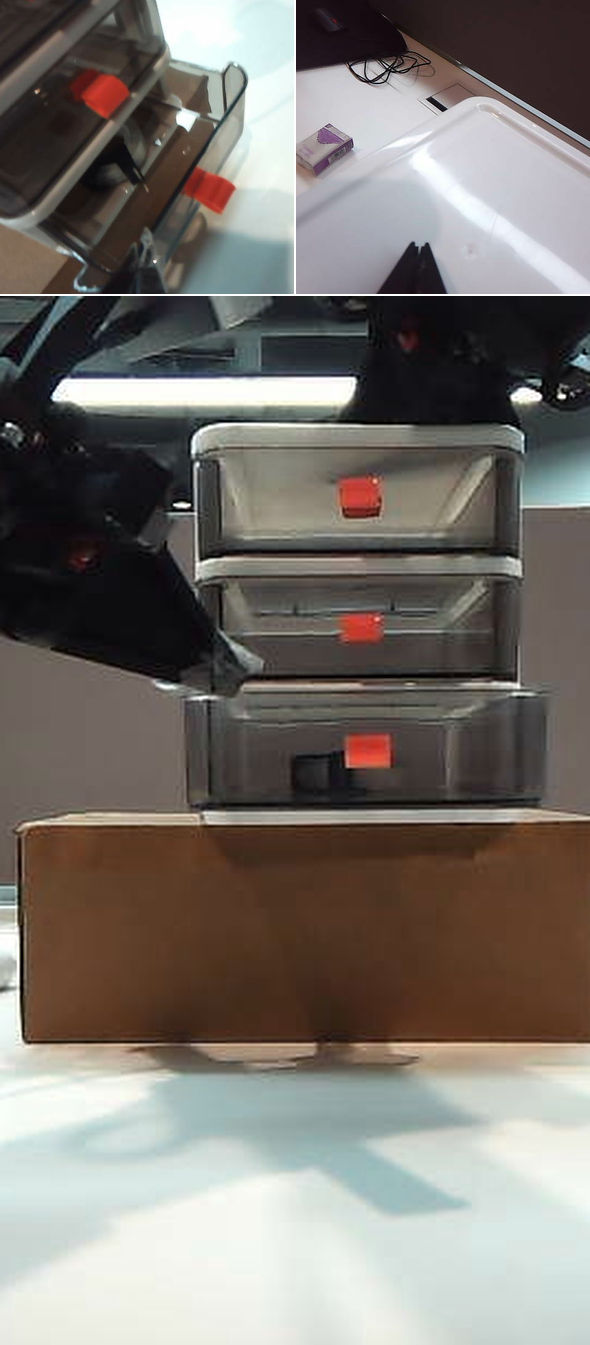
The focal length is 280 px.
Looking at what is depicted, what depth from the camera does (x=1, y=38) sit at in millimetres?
101

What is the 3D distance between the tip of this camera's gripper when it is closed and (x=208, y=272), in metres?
0.147

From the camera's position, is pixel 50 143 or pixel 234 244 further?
pixel 234 244

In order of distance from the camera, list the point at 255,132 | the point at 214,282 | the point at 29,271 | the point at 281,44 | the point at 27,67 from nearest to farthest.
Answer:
the point at 27,67 → the point at 29,271 → the point at 214,282 → the point at 255,132 → the point at 281,44

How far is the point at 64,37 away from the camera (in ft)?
0.377

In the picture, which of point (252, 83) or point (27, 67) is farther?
point (252, 83)

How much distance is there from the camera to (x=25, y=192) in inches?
5.03

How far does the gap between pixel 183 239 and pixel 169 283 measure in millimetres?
36

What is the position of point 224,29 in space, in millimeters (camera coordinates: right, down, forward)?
(111, -167, 391)

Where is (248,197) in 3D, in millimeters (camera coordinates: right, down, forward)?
(91, 45, 244)

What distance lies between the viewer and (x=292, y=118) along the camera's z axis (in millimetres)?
277

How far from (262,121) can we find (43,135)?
0.231 metres

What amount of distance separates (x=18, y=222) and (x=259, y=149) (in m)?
0.222

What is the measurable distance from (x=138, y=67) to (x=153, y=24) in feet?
0.082

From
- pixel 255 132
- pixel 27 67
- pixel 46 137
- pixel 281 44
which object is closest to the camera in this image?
pixel 27 67

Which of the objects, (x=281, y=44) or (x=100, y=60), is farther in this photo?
(x=281, y=44)

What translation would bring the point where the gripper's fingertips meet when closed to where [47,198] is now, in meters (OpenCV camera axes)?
(-0.042, -0.015, 0.033)

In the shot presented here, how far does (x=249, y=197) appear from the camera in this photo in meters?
0.244

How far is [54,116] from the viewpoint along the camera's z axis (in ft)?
0.432

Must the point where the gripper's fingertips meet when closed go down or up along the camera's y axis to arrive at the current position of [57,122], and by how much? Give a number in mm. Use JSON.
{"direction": "up", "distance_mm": 50}

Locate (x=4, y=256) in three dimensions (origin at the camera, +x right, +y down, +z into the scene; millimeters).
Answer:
(-87, 67, 178)

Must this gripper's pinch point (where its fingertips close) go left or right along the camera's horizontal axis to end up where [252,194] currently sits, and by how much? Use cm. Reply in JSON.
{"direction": "right", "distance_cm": 9.7}

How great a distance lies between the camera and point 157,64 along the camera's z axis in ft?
0.520

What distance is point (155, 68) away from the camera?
0.516ft

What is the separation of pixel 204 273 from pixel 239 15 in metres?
0.355

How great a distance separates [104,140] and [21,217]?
5.0 cm

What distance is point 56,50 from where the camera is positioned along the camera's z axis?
11.4cm
